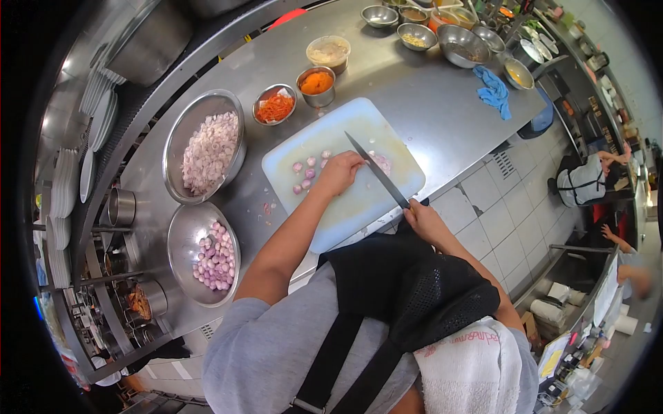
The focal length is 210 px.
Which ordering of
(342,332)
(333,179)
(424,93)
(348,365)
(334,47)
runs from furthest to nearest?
(424,93), (334,47), (333,179), (342,332), (348,365)

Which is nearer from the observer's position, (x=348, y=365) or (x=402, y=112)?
(x=348, y=365)

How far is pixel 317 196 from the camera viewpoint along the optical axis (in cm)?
46.0

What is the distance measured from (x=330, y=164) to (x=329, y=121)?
19.7cm

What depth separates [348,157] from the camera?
493mm

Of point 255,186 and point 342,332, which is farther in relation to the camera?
point 255,186

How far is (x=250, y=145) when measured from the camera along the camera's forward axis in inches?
24.93

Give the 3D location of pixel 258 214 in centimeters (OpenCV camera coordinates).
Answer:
(-28.5, 3.3, 61.1)

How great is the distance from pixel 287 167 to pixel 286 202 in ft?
0.329

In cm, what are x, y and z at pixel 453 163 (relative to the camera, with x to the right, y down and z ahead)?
(32.1, -12.7, 60.8)

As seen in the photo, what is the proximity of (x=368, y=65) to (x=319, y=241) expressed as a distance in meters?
0.635

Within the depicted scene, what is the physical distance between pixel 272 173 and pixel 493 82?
0.877 meters

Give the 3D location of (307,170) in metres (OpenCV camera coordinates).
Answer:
(-0.116, -0.088, 0.562)

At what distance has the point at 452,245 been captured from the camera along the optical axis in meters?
0.416

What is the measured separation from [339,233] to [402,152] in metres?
0.293

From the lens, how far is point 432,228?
1.445 feet

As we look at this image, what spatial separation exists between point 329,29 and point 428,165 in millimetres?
738

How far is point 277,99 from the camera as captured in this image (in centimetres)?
61.8

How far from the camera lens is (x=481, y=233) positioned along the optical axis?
1.376 meters

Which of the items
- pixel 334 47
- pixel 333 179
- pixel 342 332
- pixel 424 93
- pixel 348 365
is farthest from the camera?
pixel 424 93

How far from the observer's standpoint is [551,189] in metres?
1.357

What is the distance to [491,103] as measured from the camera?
2.009 ft

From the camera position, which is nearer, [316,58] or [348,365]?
[348,365]
